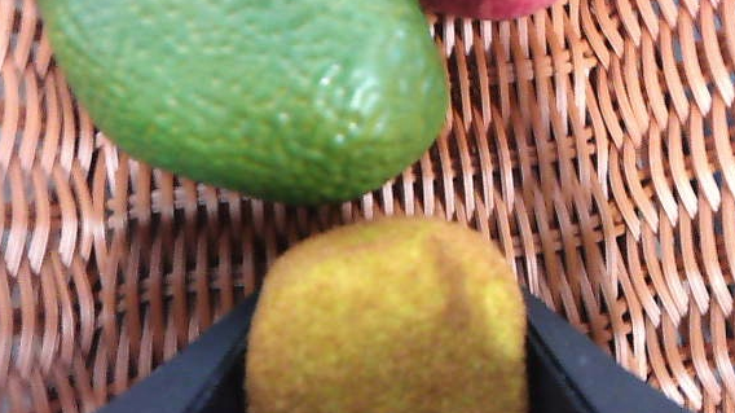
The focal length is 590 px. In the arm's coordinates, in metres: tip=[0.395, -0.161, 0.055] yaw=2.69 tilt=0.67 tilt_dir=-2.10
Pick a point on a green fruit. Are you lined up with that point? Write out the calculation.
Green fruit: at (240, 42)
Spot straight below the gripper: (393, 301)
Gap right in the image: about -0.029 m
Gap up in the image: about 0.041 m
Image right, in the arm's axes = (cos(yaw), sin(yaw)) = (cos(2.69), sin(2.69)) = (-0.900, 0.436)
Image up, in the arm's axes = (-sin(yaw), cos(yaw)) = (-0.436, -0.900)
Move = gap right * image right + gap up * image up = -0.029 * (-0.900, 0.436) + 0.041 * (-0.436, -0.900) = (0.008, -0.050) m
Target = tip + move = (0.395, -0.161) + (0.008, -0.050) = (0.403, -0.211) m
Distance to move = sqrt(0.008^2 + (-0.050)^2) = 0.051 m
Lined up (within 0.02 m)? 0.051 >= 0.02, so no
